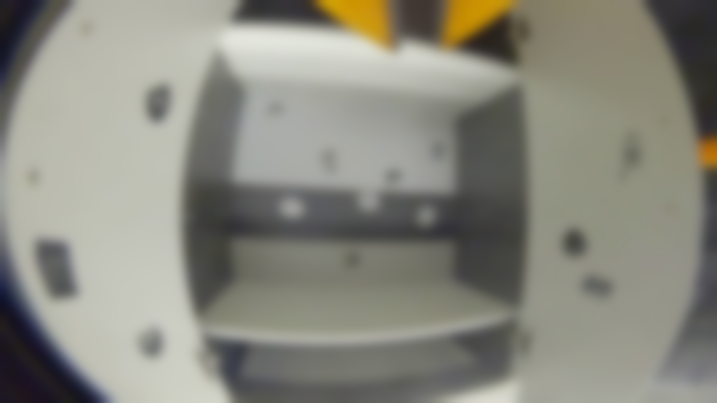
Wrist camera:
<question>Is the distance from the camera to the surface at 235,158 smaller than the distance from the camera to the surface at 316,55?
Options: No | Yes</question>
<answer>No</answer>
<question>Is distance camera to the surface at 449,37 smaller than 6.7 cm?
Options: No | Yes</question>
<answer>No</answer>
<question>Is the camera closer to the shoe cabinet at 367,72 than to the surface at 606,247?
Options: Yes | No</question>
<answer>No</answer>
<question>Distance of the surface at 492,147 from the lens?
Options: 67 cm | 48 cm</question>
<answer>48 cm</answer>
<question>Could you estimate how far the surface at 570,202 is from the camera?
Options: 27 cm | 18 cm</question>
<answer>27 cm</answer>
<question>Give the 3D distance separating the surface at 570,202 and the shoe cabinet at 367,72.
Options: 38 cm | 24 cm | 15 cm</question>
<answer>38 cm</answer>
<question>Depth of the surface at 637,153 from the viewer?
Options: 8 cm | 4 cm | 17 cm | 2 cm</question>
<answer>17 cm</answer>
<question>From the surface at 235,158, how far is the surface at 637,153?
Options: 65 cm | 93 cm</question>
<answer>65 cm</answer>
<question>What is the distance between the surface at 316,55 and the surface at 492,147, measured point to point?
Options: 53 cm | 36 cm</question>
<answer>36 cm</answer>
